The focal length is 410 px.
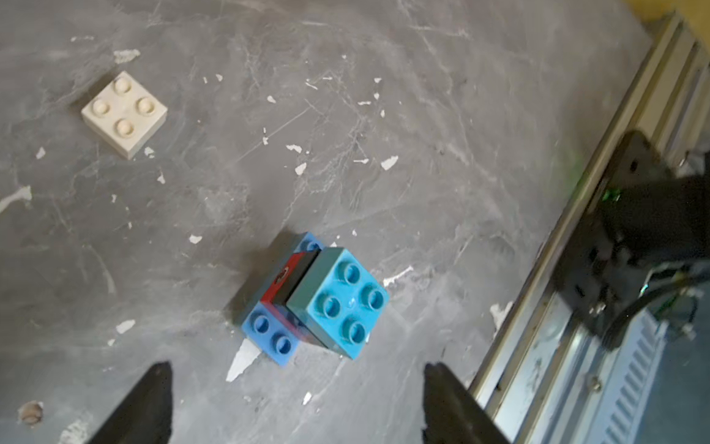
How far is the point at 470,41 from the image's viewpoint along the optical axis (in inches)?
14.41

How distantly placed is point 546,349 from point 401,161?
16.9 cm

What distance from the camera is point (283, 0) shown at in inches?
10.94

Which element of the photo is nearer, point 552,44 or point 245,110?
point 245,110

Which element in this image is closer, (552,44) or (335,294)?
(335,294)

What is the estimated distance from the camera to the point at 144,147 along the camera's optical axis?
22.0cm

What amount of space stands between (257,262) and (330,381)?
0.257 feet

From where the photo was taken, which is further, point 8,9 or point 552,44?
point 552,44

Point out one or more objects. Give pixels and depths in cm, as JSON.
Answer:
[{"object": "white brick", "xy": [123, 112], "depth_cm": 19.8}]

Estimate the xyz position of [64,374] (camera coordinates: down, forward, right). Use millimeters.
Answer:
(69, 192, -141)

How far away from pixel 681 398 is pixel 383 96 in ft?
1.120

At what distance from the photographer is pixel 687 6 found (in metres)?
0.538

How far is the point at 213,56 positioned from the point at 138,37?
48 mm

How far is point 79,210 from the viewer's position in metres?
0.200

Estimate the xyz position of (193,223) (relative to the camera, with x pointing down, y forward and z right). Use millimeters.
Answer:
(0, 229, -94)

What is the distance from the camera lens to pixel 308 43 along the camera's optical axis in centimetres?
28.3

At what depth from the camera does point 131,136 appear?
0.197m

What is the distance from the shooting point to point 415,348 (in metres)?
0.293
